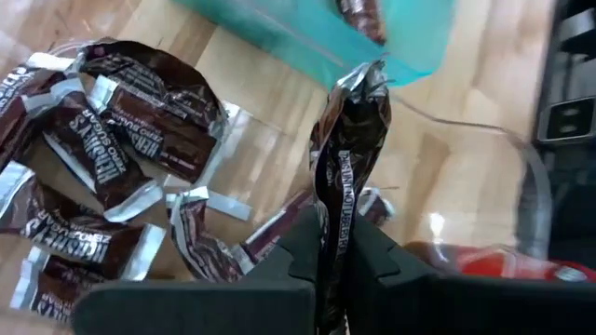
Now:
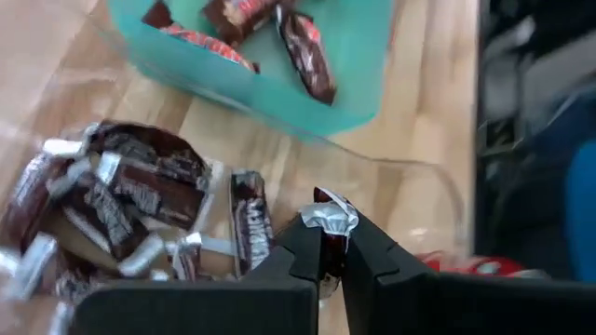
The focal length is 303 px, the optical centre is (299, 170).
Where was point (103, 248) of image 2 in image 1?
[89, 188]
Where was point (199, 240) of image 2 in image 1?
[206, 196]
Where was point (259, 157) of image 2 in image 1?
[287, 109]
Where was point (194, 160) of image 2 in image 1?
[208, 100]
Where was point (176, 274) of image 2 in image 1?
[174, 233]
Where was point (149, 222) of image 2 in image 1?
[147, 166]
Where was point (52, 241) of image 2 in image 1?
[28, 173]
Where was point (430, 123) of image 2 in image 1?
[486, 100]
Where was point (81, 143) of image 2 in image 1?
[73, 60]
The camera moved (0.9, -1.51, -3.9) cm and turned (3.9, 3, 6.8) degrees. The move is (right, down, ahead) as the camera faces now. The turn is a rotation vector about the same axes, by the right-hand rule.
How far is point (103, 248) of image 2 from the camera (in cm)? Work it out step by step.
In image 1: (89, 188)
Lens distortion: small
Without the rotation = (89, 188) rotated by (-3.9, -3, -6.8) degrees = (68, 237)
Parallax in x = 68 - 103 = -35 px
Pixels from centre = 68 - 299 = -231 px
Depth = (focal length × move right - pixels from centre × move ahead) / parallax = (303 × 0.9 - (-231) × (-3.9)) / (-35) = (272.7 - 900.9) / (-35) = -628.2 / (-35) = 17.9 cm
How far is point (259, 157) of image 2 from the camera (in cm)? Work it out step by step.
In image 1: (287, 109)
Lens distortion: small
Without the rotation = (287, 109) rotated by (-3.9, -3, -6.8) degrees = (265, 133)
Parallax in y = 133 - 157 = -24 px
Pixels from centre = 133 - 170 = -37 px
Depth = (focal length × move down - pixels from centre × move ahead) / parallax = (303 × (-1.51) - (-37) × (-3.9)) / (-24) = (-457.53 - 144.3) / (-24) = -601.83 / (-24) = 25.1 cm
